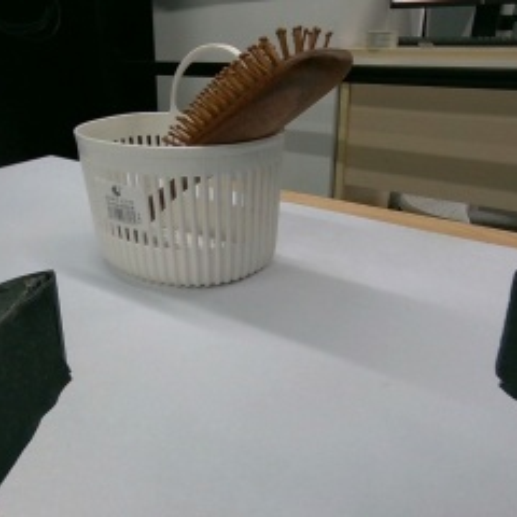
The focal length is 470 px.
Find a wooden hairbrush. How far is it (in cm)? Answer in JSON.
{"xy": [268, 85], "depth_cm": 24.7}
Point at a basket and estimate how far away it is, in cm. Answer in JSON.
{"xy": [184, 199], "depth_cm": 29.9}
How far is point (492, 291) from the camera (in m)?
0.319
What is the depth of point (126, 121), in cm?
40.1
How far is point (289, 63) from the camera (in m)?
0.241
